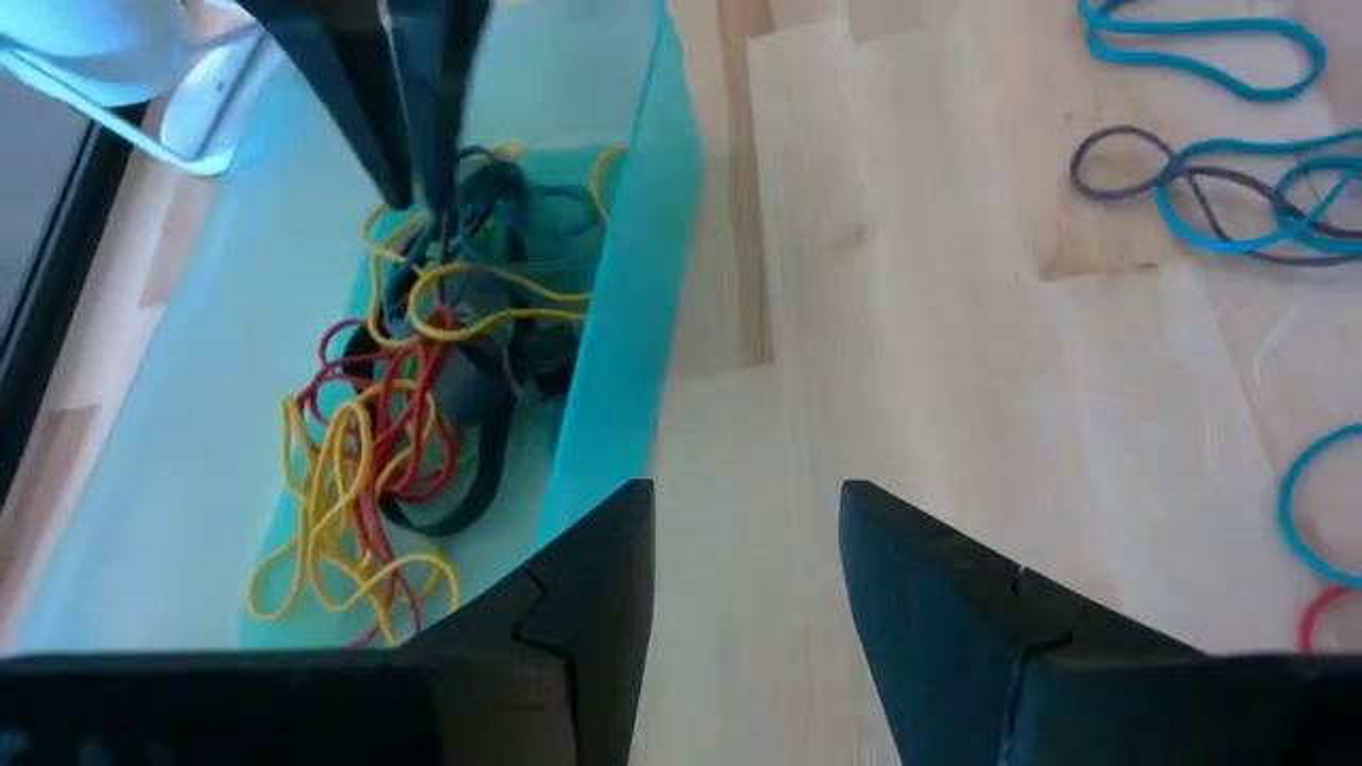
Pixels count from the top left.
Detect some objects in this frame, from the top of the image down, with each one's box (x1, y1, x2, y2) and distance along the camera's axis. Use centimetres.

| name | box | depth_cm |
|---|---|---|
| translucent teal plastic bin | [19, 0, 700, 651] | 30.5 |
| black rubber band | [1068, 126, 1362, 268] | 21.6 |
| blue rubber band | [519, 185, 600, 238] | 28.3 |
| black rubber band | [343, 326, 515, 538] | 25.3 |
| blue rubber band | [1277, 423, 1362, 587] | 18.0 |
| red rubber band | [1298, 585, 1356, 655] | 16.7 |

